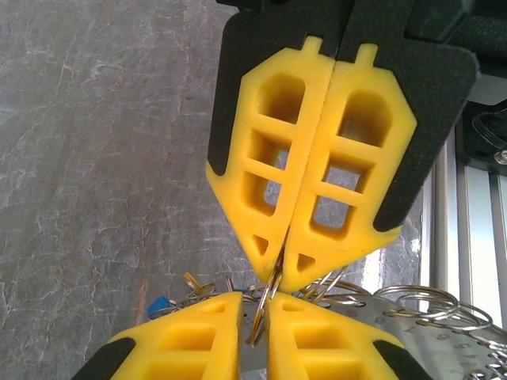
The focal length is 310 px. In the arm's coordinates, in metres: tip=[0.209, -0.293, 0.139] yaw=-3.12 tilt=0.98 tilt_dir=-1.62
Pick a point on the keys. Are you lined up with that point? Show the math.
Keys: at (159, 305)
Going straight down, the gripper lands at: (236, 340)
Error right in the image ≈ -0.053 m
Error up in the image ≈ 0.020 m
Image right, in the arm's axes = (cos(yaw), sin(yaw)) = (cos(-3.12), sin(-3.12)) = (-1.000, -0.022)
Image up, in the arm's axes = (-sin(yaw), cos(yaw)) = (0.022, -1.000)
Move = error right × image right + error up × image up = -0.053 × (-1.000, -0.022) + 0.020 × (0.022, -1.000) = (0.053, -0.019) m
Target = tip + move = (0.209, -0.293) + (0.053, -0.019) = (0.262, -0.312) m
Length of the move = √(0.053² + (-0.019)²) = 0.056 m
Lined up (within 0.02 m)? 0.056 ≥ 0.02, so no
